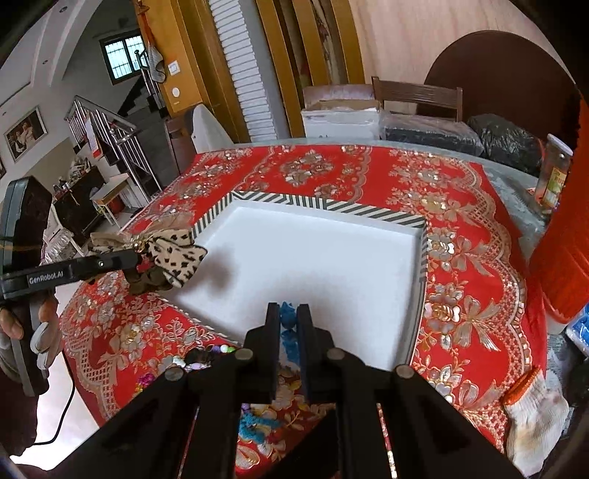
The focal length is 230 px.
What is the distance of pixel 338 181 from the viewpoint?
416 millimetres

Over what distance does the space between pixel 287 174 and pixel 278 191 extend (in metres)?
0.070

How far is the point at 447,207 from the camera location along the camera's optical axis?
0.305 m

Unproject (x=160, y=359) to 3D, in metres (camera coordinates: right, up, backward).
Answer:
(-0.156, -0.135, -0.229)

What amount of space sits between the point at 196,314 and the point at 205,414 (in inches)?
9.55

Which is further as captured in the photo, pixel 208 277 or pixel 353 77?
pixel 353 77

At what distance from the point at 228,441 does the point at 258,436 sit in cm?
16.9

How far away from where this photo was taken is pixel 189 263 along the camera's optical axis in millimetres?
188

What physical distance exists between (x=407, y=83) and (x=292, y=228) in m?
0.825

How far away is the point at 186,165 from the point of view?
1.304 metres

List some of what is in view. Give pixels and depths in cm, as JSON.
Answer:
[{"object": "red flowered cloth", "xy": [460, 206], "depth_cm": 29.8}, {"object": "white tray", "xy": [324, 258], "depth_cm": 28.7}]

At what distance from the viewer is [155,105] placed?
270.0 centimetres

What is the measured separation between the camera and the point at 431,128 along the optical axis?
1.627 ft

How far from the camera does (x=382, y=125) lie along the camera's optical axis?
550mm

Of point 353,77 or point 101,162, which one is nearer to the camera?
point 353,77

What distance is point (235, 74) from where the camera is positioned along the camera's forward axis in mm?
928

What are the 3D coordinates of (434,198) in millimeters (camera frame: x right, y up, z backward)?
(265, 95, -327)

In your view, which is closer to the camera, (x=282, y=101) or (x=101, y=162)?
(x=282, y=101)
